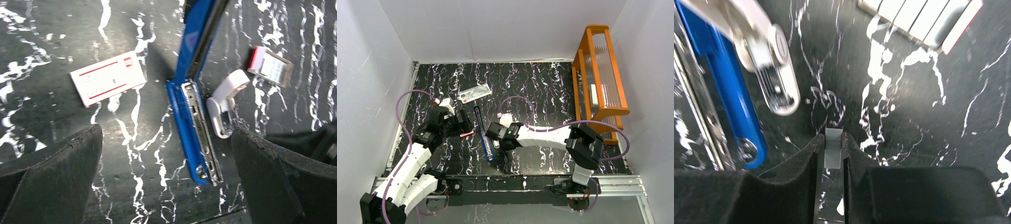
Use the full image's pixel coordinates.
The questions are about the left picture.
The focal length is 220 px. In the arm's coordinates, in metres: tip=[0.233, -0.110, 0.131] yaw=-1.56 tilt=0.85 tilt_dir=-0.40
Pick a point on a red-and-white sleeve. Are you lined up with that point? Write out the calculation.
Red-and-white sleeve: at (108, 77)
Going straight down, the gripper lands at: (125, 108)
Error right in the image ≈ -0.021 m
Error up in the image ≈ 0.036 m
Image right, in the arm's axes = (cos(yaw), sin(yaw)) = (cos(-1.56), sin(-1.56)) = (0.011, -1.000)
Image up, in the arm's axes = (-sin(yaw), cos(yaw)) = (1.000, 0.011)
Move = error right * image right + error up * image up = -0.021 * (0.011, -1.000) + 0.036 * (1.000, 0.011) = (0.036, 0.021) m
Target = tip + move = (0.233, -0.110) + (0.036, 0.021) = (0.269, -0.089) m
Length of the move = sqrt(0.036^2 + 0.021^2) = 0.042 m
Lined up (within 0.02 m)? 0.042 >= 0.02, so no
